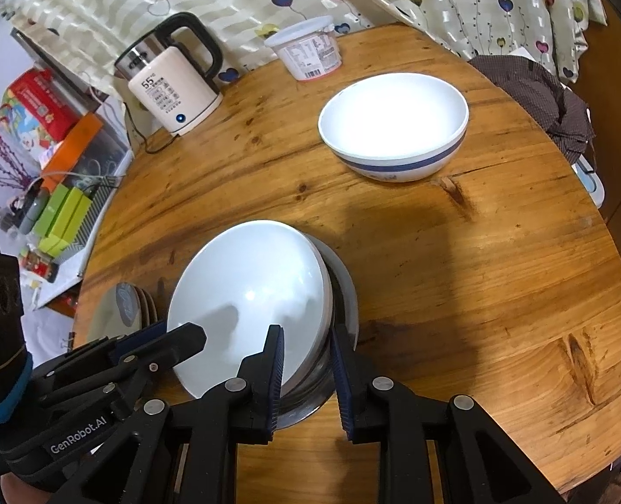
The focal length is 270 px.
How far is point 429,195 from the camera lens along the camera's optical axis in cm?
19.2

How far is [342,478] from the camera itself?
121 millimetres

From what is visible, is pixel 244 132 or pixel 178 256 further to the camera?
pixel 244 132

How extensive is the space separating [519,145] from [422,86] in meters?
0.106

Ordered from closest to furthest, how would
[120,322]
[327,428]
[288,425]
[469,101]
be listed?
[288,425], [327,428], [469,101], [120,322]

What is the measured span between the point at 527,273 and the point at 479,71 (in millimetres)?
285

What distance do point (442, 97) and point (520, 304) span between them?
0.160m

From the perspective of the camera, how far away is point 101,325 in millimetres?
253

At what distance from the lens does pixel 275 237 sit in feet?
0.525

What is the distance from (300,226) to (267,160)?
0.117 meters

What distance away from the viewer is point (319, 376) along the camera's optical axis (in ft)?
0.406

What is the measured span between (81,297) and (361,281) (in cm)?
53.0

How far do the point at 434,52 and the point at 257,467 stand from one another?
0.542 m

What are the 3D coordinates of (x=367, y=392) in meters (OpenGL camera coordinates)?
(0.018, -0.044, -0.074)

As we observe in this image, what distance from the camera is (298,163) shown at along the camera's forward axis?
10.67 inches

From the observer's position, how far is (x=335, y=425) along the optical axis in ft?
0.464

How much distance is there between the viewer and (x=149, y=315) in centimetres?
23.3

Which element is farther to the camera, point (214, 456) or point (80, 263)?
point (80, 263)

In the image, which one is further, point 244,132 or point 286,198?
point 244,132

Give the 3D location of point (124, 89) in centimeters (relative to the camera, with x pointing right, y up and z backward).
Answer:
(-46.6, 42.4, -46.3)

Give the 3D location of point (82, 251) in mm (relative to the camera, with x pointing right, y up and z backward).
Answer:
(-572, 8, -493)

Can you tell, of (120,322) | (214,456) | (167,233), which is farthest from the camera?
(167,233)

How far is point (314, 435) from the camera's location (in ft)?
0.468
